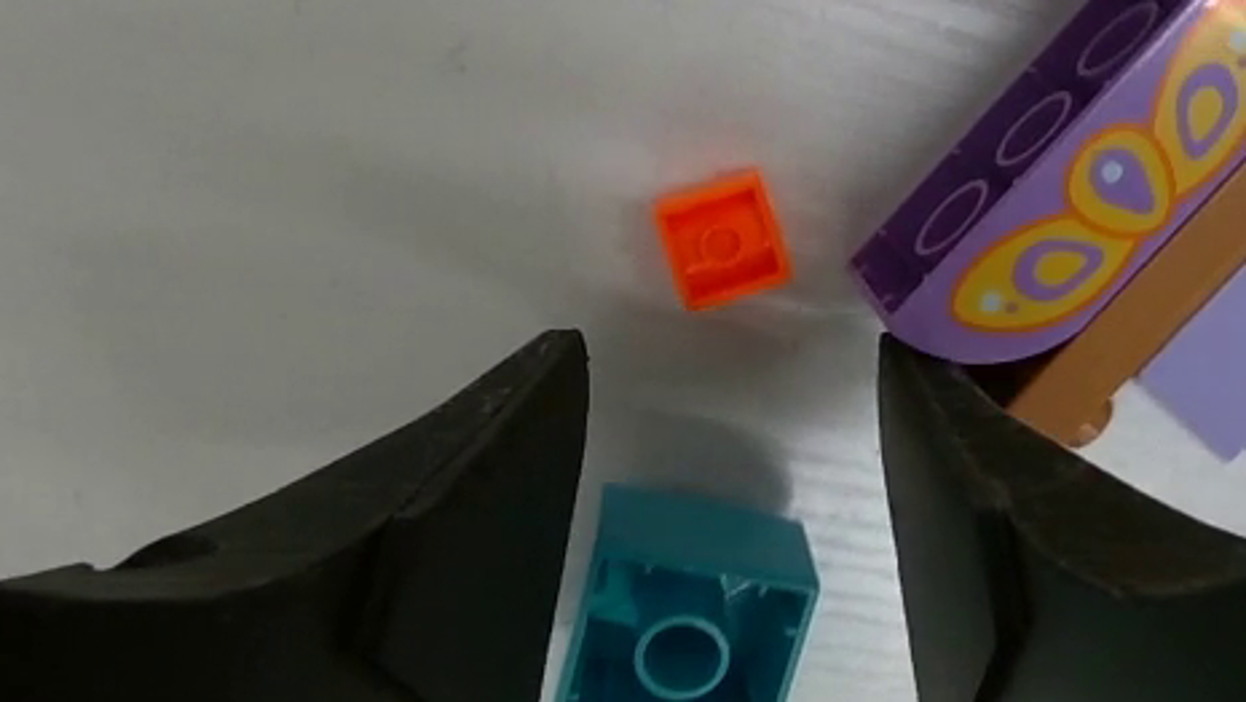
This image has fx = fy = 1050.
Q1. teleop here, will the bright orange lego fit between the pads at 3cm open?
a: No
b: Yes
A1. b

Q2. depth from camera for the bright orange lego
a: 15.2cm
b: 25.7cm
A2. a

